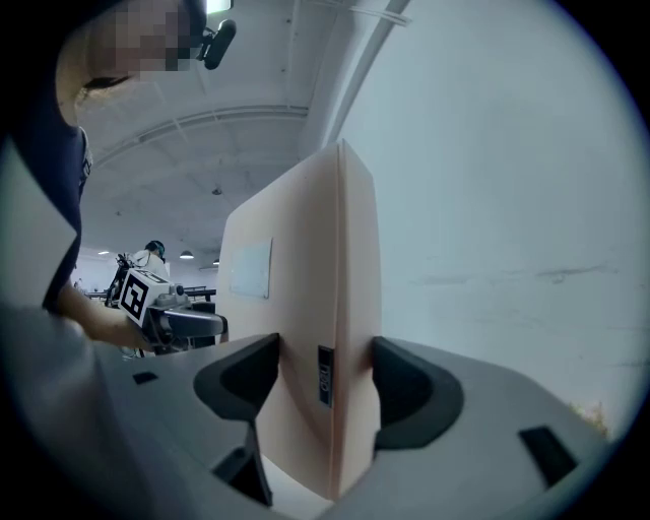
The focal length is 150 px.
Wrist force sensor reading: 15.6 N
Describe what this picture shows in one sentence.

A gripper's dark-tipped jaws are around a flat beige box-like object beside a pale wall, with a person on the left and another person in the background of a large white room.

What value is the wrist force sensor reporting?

The wrist force sensor is reporting 15.6 N.

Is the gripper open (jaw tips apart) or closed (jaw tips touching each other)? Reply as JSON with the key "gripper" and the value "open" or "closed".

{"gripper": "open"}

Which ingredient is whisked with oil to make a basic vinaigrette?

Vinegar

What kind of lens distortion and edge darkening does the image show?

Fisheye distortion with black corners

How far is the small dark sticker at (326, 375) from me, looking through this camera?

7.7 centimeters

